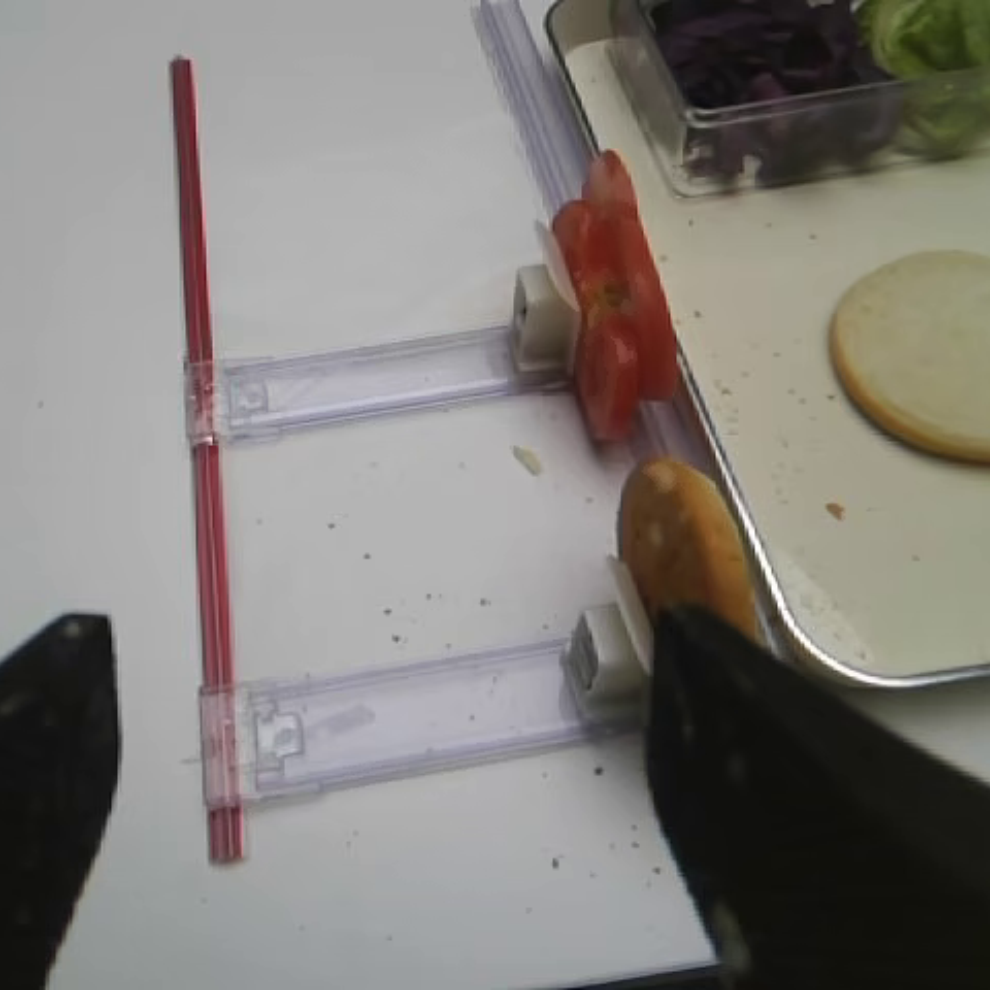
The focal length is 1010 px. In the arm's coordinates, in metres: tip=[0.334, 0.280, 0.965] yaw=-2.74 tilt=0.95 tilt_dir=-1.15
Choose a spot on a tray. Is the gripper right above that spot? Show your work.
Tray: pixel (896, 551)
Going straight down, the gripper lands at: (397, 938)
Error right in the image ≈ 0.174 m
Error up in the image ≈ 0.118 m
Image right, in the arm's axes = (cos(yaw), sin(yaw)) = (cos(-2.74), sin(-2.74)) = (-0.920, -0.391)
Image up, in the arm's axes = (-sin(yaw), cos(yaw)) = (0.391, -0.920)
Move = error right × image right + error up × image up = 0.174 × (-0.920, -0.391) + 0.118 × (0.391, -0.920) = (-0.114, -0.177) m
Target = tip + move = (0.334, 0.280) + (-0.114, -0.177) = (0.220, 0.103) m
Distance to move = √((-0.114)² + (-0.177)²) = 0.211 m
Lined up (within 0.02 m)? 0.211 ≥ 0.02, so no
